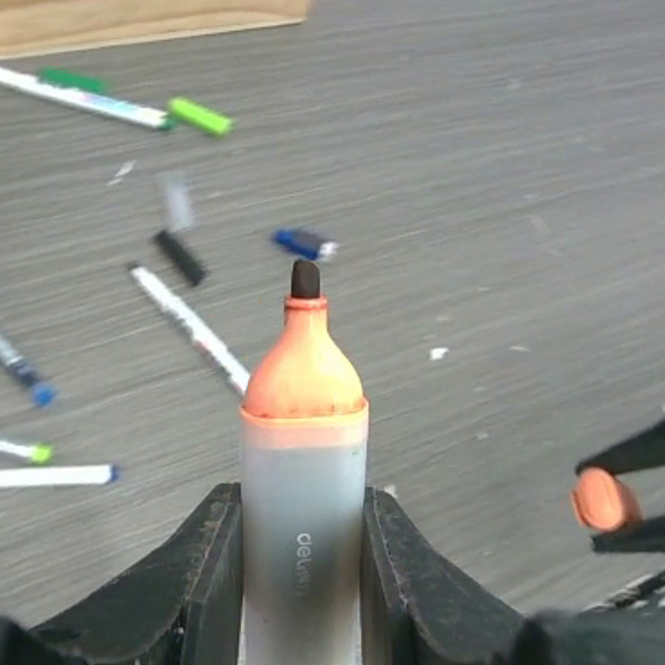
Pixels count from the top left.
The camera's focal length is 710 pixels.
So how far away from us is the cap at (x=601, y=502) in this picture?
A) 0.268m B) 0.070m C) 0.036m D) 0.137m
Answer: A
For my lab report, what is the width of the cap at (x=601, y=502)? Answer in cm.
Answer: 2.1cm
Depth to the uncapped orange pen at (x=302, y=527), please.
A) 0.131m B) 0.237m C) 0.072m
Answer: A
